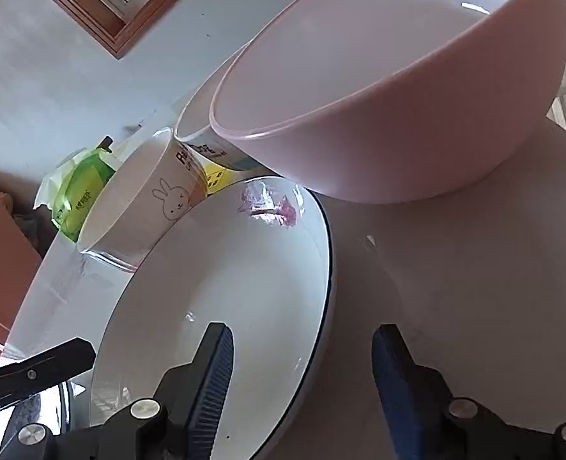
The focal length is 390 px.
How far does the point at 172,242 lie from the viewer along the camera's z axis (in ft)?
0.79

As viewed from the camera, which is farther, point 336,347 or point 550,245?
point 336,347

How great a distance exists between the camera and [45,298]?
0.55 m

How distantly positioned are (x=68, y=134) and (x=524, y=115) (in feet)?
6.13

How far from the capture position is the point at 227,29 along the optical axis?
3.546 ft

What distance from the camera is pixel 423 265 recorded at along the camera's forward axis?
0.15 metres

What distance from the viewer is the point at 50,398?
0.790 ft

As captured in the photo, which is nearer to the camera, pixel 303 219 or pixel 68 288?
pixel 303 219

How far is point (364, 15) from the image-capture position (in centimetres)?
17.9

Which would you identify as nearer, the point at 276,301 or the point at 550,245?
the point at 550,245

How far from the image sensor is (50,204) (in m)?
0.57

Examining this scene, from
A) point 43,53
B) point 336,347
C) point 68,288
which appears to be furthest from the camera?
point 43,53

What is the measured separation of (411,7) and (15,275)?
2.45 m

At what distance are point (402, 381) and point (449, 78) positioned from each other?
0.229 ft

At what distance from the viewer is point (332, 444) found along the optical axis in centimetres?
12.5

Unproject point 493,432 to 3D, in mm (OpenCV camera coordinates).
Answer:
(40, 39, 60)

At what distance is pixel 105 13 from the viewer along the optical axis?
113.5cm

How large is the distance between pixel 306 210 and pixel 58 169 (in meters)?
0.54

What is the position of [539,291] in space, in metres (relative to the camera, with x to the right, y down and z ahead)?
(0.084, 0.020, 0.108)

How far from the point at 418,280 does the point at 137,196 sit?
0.17m

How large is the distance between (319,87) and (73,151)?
181.3 centimetres

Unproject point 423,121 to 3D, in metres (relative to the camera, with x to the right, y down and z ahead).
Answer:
(0.034, -0.026, 0.087)

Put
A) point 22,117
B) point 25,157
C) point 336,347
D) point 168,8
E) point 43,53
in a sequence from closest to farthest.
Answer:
point 336,347, point 168,8, point 43,53, point 22,117, point 25,157
